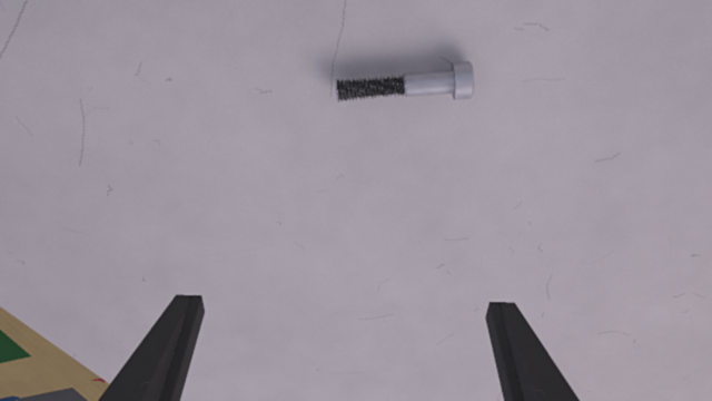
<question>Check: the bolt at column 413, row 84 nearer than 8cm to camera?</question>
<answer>no</answer>
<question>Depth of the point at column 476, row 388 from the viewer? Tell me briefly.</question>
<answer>About 31.9cm.</answer>
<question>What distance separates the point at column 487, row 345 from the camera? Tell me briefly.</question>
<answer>It's about 29.4cm away.</answer>
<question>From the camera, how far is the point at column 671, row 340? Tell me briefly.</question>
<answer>Its depth is about 29.0cm.</answer>
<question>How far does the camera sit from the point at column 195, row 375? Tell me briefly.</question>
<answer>Roughly 31.5cm from the viewpoint.</answer>
